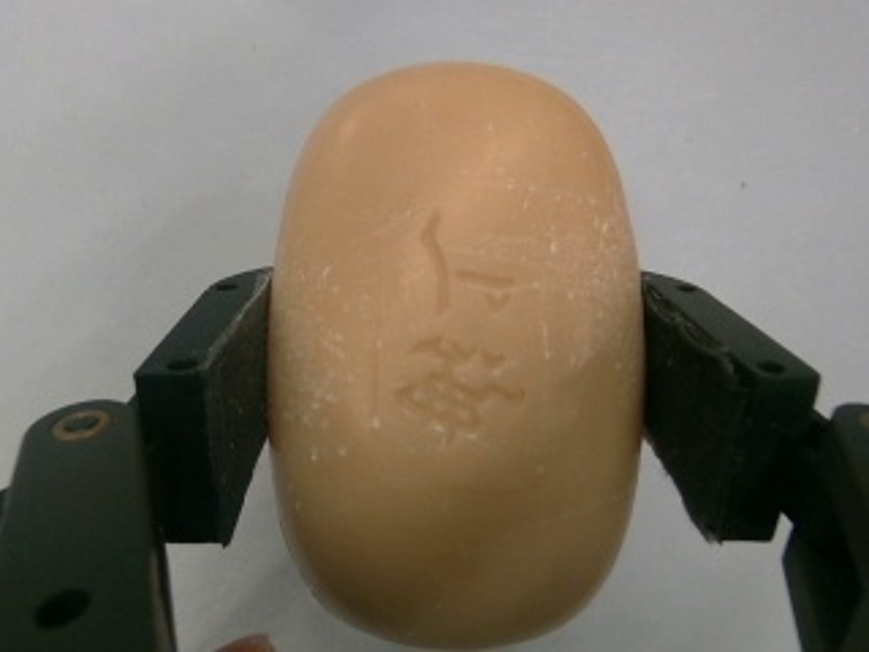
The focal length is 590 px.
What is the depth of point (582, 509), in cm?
8.2
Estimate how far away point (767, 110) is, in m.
0.172
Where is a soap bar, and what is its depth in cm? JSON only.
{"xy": [457, 346], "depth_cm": 7.9}
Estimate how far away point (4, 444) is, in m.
0.144
